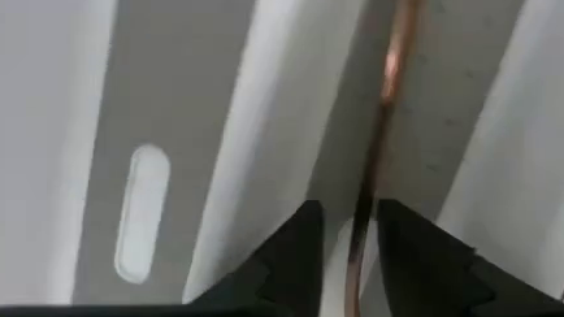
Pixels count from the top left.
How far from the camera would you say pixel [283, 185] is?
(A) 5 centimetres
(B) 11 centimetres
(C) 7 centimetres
(B) 11 centimetres

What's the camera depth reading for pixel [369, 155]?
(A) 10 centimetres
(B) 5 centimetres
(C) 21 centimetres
(A) 10 centimetres

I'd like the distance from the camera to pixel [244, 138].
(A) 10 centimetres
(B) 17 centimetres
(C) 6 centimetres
(A) 10 centimetres

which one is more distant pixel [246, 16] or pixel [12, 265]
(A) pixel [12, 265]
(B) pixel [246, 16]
(A) pixel [12, 265]

